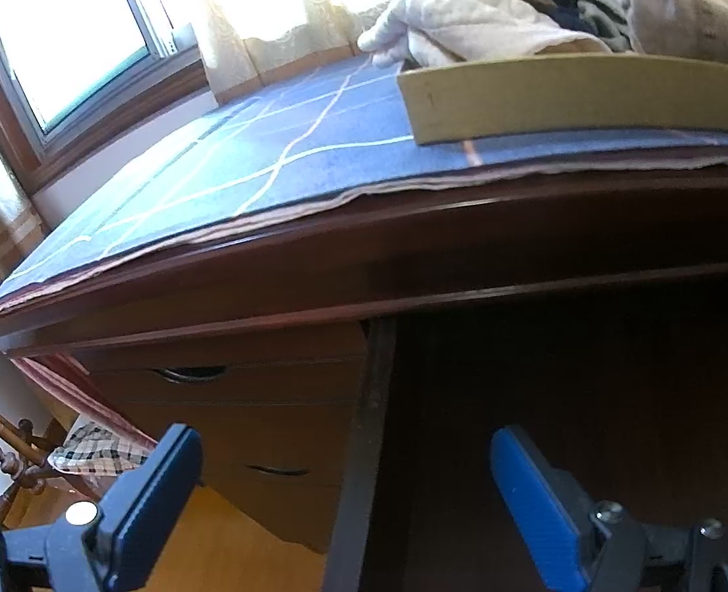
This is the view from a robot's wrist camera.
1. Depth of the spot at (310,156) from the viewer, in cm?
Approx. 18.3 cm
2. Estimate depth: the spot at (255,236). Answer in cm.
Approx. 14.5 cm
3. From where this photo was taken, how far away is the spot at (303,229), in cm?
Approx. 13.9 cm
4. What's the camera's distance to the spot at (292,111), in cm?
Approx. 31.7 cm
